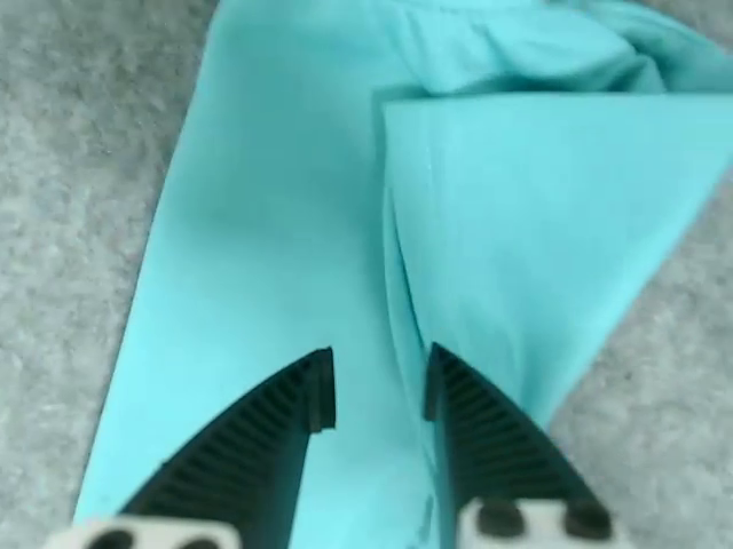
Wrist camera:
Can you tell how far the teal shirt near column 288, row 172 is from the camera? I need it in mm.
The depth is 153 millimeters.
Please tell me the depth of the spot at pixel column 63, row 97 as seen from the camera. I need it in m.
I'd estimate 0.150 meters.
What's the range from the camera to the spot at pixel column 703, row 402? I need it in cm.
It's 17.3 centimeters away.
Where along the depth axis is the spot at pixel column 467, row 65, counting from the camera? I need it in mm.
The camera is 128 millimeters from the spot at pixel column 467, row 65.
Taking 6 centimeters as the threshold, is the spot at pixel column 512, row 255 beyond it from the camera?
yes
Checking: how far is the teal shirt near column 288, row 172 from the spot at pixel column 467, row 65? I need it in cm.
~5.8 centimeters
